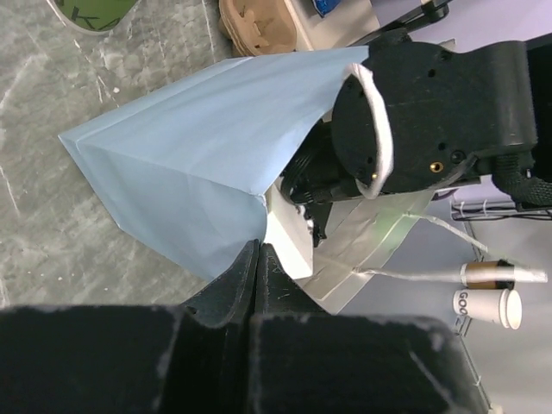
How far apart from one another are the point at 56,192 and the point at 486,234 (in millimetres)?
1090

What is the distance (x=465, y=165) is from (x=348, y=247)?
22.1 centimetres

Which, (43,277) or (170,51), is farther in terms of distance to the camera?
(170,51)

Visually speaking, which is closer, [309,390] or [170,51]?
[309,390]

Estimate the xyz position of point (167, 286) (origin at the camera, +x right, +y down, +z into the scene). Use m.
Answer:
(-0.126, 0.091, 0.396)

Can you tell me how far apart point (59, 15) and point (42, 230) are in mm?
222

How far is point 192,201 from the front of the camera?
0.607ft

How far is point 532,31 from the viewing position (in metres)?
0.62

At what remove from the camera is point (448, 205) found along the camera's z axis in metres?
0.89

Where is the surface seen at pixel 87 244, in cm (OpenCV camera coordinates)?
(-19.3, 3.6, 34.6)

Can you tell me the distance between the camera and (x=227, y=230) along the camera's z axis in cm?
17.2

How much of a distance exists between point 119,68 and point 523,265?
113.7 centimetres

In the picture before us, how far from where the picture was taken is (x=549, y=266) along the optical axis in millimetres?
939

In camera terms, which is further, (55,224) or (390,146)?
(55,224)

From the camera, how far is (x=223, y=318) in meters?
0.07

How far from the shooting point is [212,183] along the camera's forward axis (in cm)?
16.3

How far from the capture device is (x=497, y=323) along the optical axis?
2.583 feet
